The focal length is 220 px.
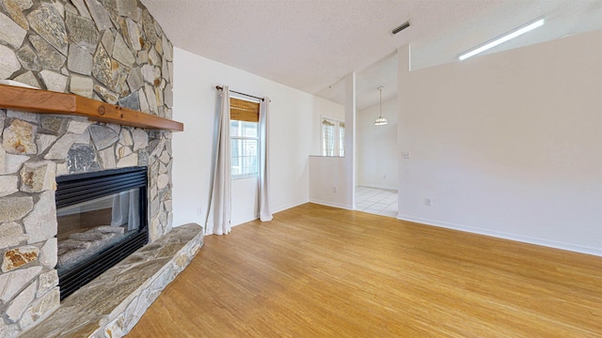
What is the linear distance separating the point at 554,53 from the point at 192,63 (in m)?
4.72

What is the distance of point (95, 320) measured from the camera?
1.29m

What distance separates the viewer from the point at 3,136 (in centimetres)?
117

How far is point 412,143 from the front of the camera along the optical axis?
390 centimetres

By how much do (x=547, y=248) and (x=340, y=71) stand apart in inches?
163

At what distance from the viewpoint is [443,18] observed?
3150mm

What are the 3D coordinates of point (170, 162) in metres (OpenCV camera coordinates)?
(-1.67, -0.08, 2.82)

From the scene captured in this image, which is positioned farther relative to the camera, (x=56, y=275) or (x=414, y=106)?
(x=414, y=106)

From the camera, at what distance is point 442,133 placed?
3.60m

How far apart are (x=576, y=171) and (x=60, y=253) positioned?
5.33 metres

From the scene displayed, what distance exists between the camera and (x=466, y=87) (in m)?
3.38

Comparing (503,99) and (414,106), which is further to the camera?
(414,106)

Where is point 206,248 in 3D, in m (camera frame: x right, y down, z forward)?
(-1.21, 1.02, 2.82)

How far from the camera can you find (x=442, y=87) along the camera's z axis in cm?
356

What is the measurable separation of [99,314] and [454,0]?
15.3 ft

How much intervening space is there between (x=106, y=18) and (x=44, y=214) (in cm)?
154

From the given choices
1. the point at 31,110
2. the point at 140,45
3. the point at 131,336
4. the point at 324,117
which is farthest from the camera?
the point at 324,117

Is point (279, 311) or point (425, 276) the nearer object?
point (279, 311)

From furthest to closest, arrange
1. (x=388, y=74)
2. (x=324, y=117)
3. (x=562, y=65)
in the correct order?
(x=324, y=117)
(x=388, y=74)
(x=562, y=65)

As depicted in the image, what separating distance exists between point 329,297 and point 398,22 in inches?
142

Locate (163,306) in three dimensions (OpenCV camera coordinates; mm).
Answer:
(-1096, 1096, 1751)

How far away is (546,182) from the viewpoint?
289 cm

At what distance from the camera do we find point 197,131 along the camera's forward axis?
316 cm
